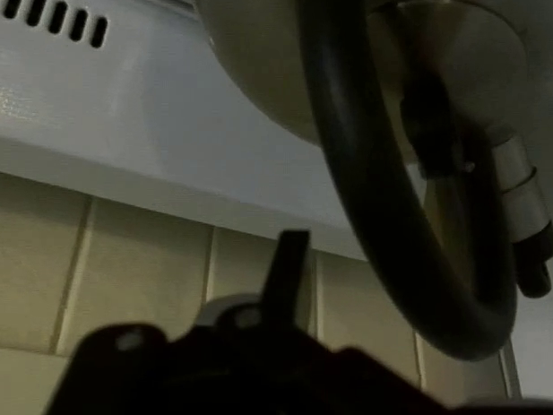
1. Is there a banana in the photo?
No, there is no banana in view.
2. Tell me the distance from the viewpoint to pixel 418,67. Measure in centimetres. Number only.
22.0
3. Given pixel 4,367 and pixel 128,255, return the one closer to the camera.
pixel 4,367
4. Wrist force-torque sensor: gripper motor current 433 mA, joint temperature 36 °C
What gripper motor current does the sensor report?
The gripper motor current is 433 mA.
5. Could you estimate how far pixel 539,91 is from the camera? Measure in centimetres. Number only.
24.6
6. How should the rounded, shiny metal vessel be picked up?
By its handle, keeping it level
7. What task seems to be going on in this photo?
The gripper seems to be reaching toward a kettle-like metal vessel, perhaps to grasp it.
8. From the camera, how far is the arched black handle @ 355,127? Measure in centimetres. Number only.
14.9
